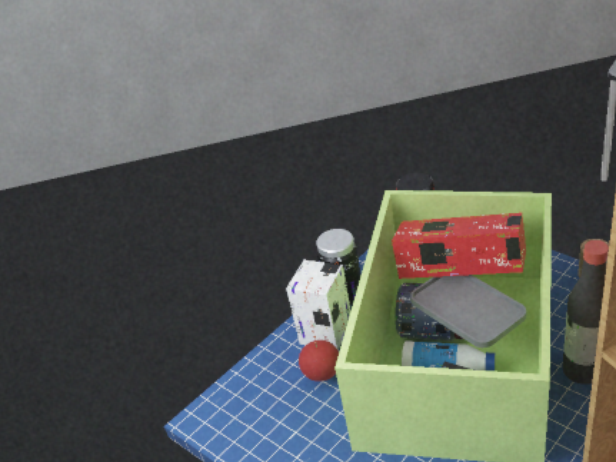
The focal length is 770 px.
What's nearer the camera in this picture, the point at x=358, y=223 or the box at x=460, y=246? the box at x=460, y=246
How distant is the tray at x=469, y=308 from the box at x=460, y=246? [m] around 0.091 meters
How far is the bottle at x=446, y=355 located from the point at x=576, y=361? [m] around 0.184 meters
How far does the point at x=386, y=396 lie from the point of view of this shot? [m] around 0.952 meters
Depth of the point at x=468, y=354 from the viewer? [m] around 1.078 meters
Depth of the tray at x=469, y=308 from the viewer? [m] around 1.089 meters
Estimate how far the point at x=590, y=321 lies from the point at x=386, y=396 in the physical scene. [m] around 0.294 meters
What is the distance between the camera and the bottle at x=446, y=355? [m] around 1.083 meters
